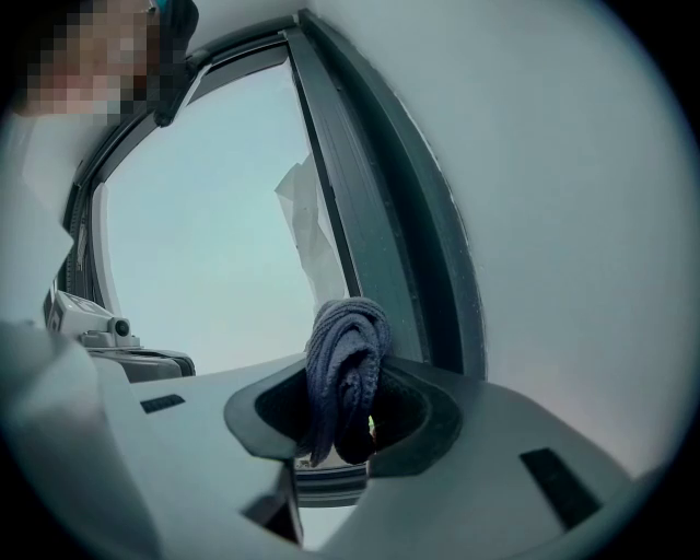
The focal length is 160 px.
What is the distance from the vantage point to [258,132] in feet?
0.804

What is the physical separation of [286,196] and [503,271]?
280 millimetres

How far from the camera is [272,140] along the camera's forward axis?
25.1cm

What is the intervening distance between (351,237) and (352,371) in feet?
0.256

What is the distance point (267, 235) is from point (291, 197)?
8.4cm

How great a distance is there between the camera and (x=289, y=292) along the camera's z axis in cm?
28.2

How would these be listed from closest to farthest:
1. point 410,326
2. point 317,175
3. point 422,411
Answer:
point 422,411
point 410,326
point 317,175

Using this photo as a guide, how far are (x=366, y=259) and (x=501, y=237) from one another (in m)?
0.076

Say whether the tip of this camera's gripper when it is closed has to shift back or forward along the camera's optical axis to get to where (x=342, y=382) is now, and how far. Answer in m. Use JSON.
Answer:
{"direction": "back", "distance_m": 0.027}

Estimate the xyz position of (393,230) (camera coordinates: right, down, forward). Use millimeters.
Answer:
(28, -30, 103)

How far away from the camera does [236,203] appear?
10.16 inches

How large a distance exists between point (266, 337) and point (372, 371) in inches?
10.94

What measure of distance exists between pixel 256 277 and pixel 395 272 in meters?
0.263

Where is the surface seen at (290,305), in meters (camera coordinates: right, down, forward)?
(-0.108, 0.052, 0.284)

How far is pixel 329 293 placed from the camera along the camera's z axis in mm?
212

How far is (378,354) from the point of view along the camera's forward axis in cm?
8.5

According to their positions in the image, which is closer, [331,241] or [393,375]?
[393,375]

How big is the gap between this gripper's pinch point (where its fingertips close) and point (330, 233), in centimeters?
15.8

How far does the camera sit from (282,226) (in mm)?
270

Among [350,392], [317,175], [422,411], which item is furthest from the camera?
[317,175]

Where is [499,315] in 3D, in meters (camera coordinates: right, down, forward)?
(0.083, 0.022, 0.072)

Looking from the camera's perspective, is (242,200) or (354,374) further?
(242,200)

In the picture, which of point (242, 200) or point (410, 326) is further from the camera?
point (242, 200)

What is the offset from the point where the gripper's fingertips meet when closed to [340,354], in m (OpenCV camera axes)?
(0.002, -0.013, -0.028)

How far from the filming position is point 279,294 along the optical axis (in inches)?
11.08

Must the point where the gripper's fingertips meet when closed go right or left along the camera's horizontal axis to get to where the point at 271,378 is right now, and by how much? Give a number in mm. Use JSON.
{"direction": "left", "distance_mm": 30}

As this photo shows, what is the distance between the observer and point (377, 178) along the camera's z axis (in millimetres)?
102
